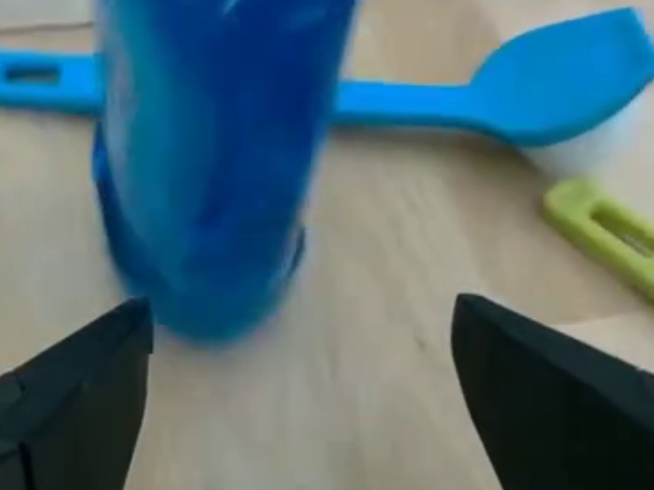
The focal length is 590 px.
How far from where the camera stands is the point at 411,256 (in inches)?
6.77

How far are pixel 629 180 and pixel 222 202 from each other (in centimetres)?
15.2

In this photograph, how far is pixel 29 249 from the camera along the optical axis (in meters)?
0.150

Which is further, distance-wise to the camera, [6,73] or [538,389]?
[6,73]

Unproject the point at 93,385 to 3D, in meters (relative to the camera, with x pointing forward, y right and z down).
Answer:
(0.071, -0.030, 0.018)

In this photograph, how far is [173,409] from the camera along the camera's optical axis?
13.7cm

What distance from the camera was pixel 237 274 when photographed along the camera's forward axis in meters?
0.125

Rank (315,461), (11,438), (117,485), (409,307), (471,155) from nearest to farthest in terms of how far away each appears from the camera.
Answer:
(11,438) → (117,485) → (315,461) → (409,307) → (471,155)

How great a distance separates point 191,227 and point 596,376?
70mm

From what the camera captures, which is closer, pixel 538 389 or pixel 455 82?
pixel 538 389

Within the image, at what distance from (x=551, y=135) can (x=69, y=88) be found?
0.480ft

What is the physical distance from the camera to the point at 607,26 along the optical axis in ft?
0.586

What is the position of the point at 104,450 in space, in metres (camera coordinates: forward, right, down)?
(0.077, -0.030, 0.028)

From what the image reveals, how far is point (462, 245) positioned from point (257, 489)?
0.089 metres

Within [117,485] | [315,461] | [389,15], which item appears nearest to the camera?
[117,485]

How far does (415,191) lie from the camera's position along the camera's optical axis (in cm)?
18.5

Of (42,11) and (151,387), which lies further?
(42,11)

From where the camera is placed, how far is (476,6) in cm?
23.9

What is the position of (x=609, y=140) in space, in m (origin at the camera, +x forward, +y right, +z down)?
(0.211, 0.094, -0.036)

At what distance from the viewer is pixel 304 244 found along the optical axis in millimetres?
166

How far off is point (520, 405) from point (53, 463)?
0.207 feet

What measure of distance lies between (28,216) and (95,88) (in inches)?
1.87

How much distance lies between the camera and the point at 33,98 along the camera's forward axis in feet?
0.561
